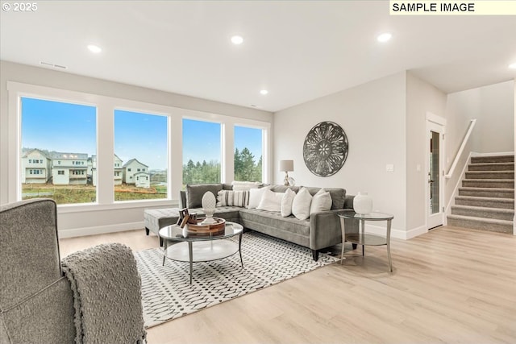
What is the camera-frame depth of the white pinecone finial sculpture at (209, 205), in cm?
284.8
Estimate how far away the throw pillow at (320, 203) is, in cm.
319.3
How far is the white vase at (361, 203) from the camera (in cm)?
289.8
